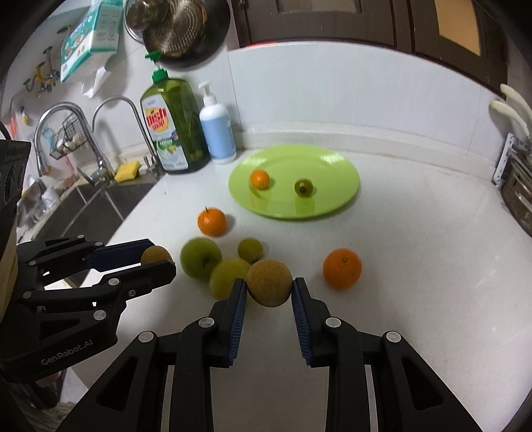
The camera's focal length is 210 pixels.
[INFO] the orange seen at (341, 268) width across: 4 centimeters
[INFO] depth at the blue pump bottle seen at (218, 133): 38 centimeters
